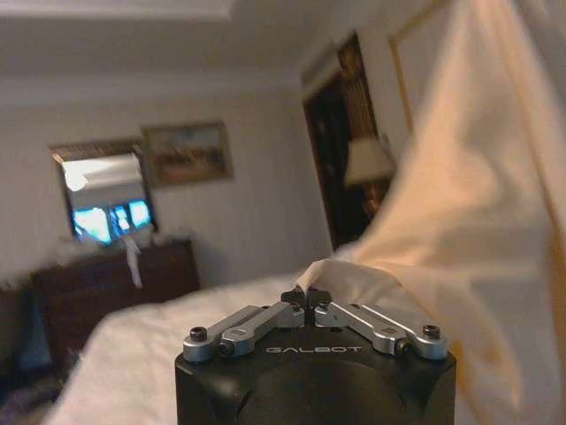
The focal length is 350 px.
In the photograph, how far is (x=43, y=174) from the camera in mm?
3024

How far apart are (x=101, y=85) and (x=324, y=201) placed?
2509 millimetres

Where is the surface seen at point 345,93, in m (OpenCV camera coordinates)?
(0.556, -1.130, 3.172)

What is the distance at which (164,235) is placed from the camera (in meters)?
2.962

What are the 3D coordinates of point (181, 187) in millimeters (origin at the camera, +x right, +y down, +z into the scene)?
(-1018, -299, 3457)

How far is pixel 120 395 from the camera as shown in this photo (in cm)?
68.7

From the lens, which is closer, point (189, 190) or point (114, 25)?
point (114, 25)

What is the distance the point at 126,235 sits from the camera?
9.243 feet

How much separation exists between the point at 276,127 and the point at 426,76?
1.882m

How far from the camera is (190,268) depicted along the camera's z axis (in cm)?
297.3

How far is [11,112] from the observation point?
2.962m

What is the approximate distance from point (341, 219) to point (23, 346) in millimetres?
3098

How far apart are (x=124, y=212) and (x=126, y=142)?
660 mm

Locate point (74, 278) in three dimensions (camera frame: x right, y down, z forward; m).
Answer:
(-1.601, 0.466, 2.643)

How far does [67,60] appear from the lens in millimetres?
2821

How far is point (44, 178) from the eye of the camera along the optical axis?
3.022 metres

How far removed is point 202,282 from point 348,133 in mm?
2038

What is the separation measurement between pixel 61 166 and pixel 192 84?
146.0 cm

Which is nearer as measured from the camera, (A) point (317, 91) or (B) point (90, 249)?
(B) point (90, 249)

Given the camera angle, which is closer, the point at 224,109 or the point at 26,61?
the point at 26,61

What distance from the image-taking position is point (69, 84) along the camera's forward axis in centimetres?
311.7
